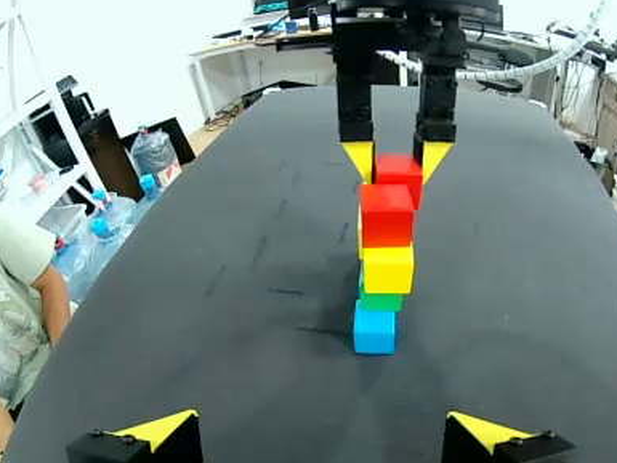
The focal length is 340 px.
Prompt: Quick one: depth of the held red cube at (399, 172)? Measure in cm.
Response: 21.4 centimetres.

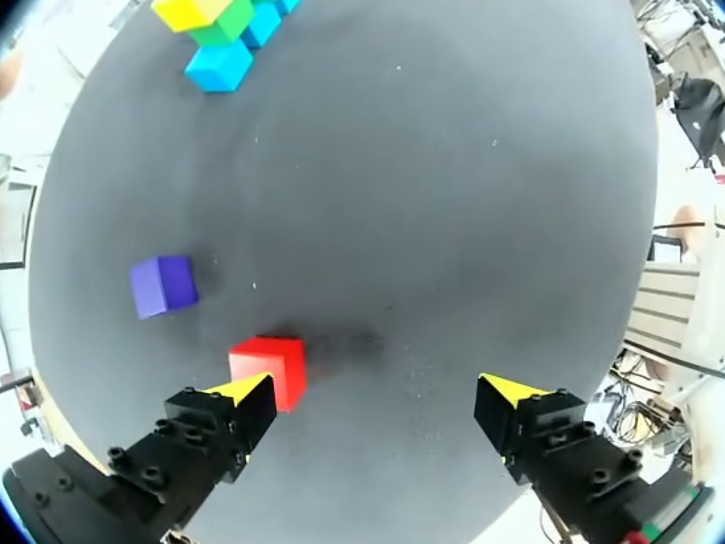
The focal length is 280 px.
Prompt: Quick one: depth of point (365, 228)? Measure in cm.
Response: 14.1 centimetres.

